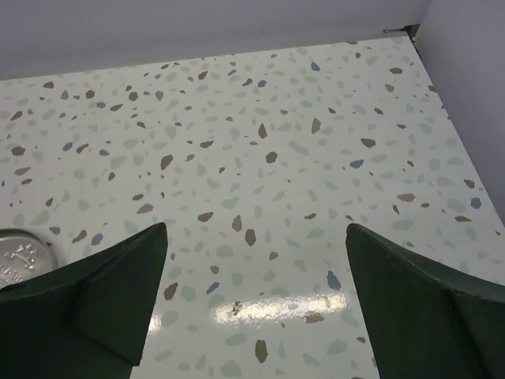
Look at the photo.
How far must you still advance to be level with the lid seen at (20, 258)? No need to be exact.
9 cm
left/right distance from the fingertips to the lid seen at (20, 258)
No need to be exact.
left 28 cm
